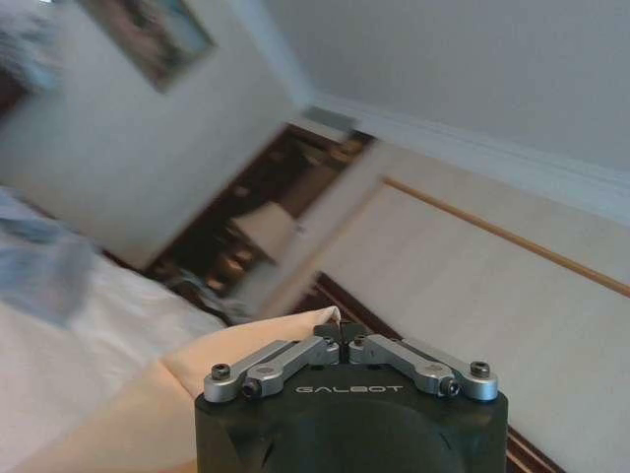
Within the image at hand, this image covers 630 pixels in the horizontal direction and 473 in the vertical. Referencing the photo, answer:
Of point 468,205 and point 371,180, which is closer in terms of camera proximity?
point 468,205

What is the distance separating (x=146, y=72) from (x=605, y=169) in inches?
121.35

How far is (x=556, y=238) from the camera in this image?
1913 millimetres

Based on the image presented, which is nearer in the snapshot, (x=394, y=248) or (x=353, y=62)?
(x=394, y=248)

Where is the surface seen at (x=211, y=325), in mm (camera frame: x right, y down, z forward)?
(-446, 356, 1638)

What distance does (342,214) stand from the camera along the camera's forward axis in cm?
272.4

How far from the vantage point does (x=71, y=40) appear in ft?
8.540

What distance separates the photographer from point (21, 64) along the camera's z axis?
214.0cm

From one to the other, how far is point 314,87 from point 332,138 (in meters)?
0.752

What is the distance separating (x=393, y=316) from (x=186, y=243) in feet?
7.240

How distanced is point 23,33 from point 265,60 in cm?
181.5

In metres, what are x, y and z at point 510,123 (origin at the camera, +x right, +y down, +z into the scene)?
(1.104, -0.671, 2.193)

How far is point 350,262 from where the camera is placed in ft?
8.012

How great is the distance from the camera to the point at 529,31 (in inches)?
65.47

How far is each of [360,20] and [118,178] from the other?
220.9 centimetres

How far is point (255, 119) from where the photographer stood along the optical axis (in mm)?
3621

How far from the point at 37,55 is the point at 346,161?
2044mm

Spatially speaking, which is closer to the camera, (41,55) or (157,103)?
(41,55)

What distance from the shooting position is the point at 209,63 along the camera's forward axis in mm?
3176

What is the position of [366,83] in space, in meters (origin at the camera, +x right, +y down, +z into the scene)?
(0.385, -1.214, 2.968)

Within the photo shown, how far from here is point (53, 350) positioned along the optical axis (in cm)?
76.7

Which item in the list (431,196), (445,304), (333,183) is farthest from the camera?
(333,183)

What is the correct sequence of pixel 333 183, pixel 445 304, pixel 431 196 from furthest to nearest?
1. pixel 333 183
2. pixel 431 196
3. pixel 445 304
